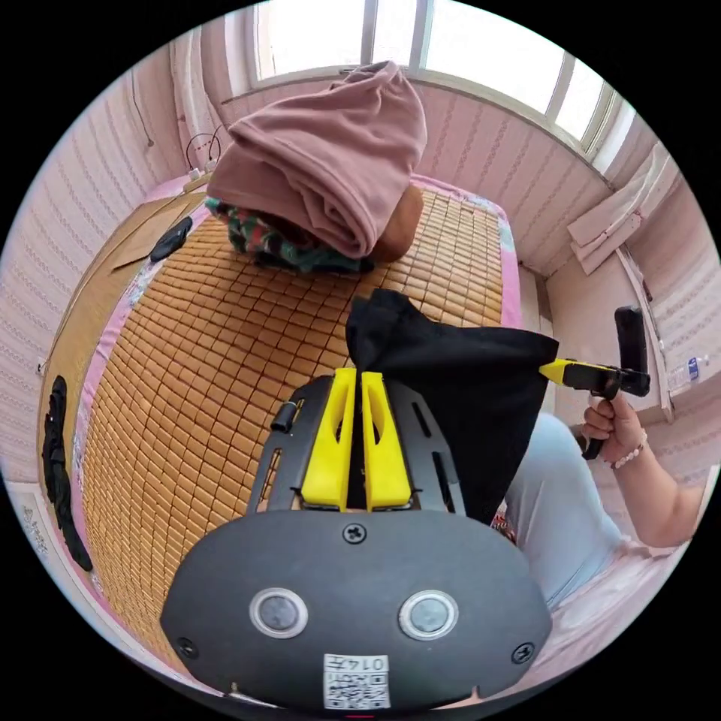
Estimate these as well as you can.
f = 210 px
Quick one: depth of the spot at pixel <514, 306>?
39 cm
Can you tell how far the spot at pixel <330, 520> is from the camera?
5 cm
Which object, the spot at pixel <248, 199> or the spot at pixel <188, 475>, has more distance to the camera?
The spot at pixel <188, 475>
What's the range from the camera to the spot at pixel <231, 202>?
21 cm
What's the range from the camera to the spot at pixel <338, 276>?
38 cm
